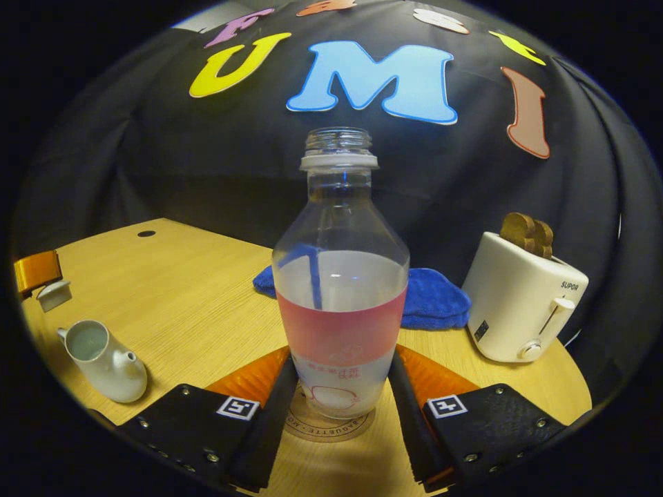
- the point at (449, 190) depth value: 37.2 centimeters
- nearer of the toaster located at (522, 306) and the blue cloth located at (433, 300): the toaster
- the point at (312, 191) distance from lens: 8.7 centimeters
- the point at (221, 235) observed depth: 56.6 centimeters
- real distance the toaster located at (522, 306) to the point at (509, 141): 39.1 centimeters
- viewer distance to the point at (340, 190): 8.2 centimeters
